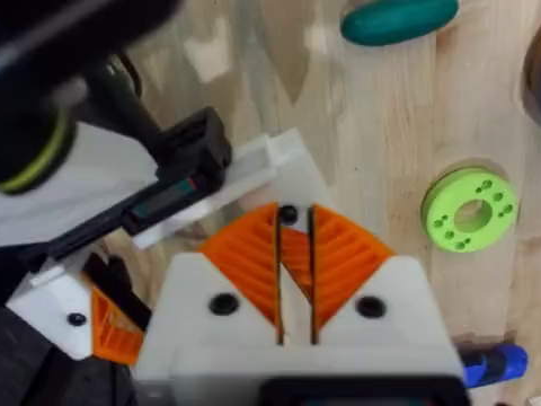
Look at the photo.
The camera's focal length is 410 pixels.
How distant is the surface at (108, 90) from the dark green vegetable located at (398, 19)? Reply in plain English.
Answer:
roughly 8.7 inches
delta depth the surface at (513, 378) vs the dark green vegetable located at (398, 19)? Reply in plain English.
Answer:
Roughly 7.2 inches farther from the camera.
distance from camera to the surface at (159, 96)? Reply in plain English.
Answer:
Roughly 13.7 inches.
